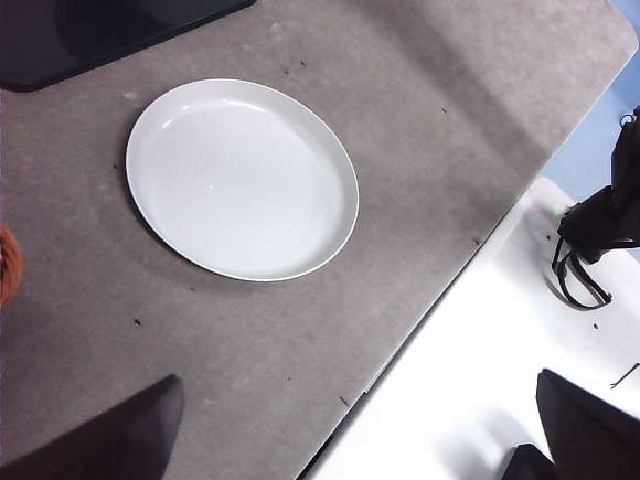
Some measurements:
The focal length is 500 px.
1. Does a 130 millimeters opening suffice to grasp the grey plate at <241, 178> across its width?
no
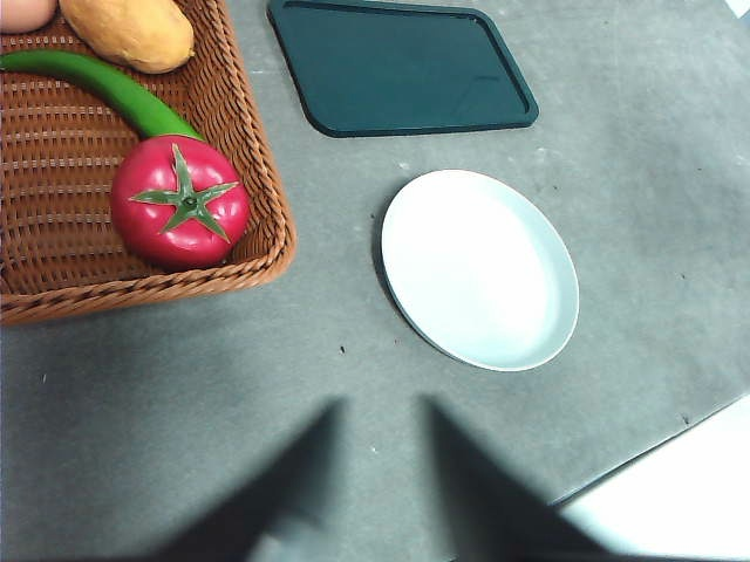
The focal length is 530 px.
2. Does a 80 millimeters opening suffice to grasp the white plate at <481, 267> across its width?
no
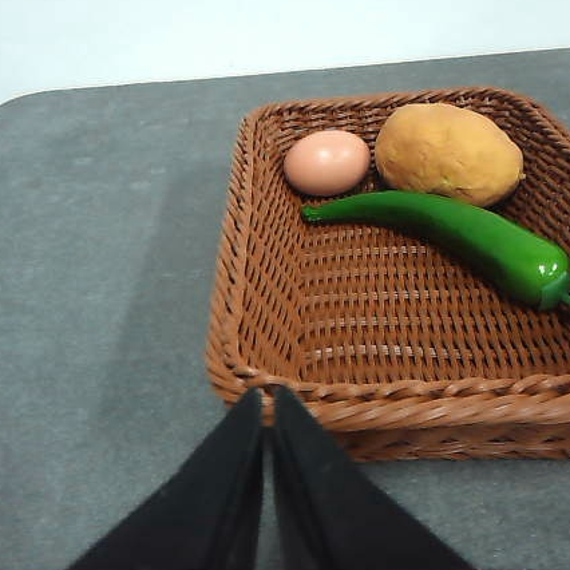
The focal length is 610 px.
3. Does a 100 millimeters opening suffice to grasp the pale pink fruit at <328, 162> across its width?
yes
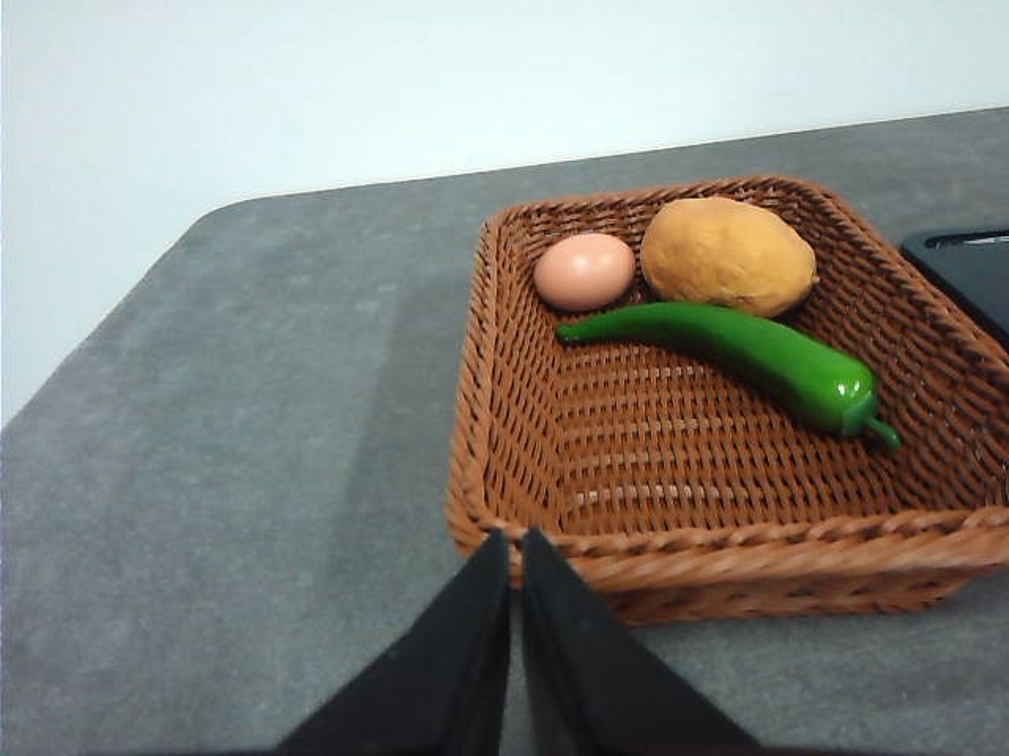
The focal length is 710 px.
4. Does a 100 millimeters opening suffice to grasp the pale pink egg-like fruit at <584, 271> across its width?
yes
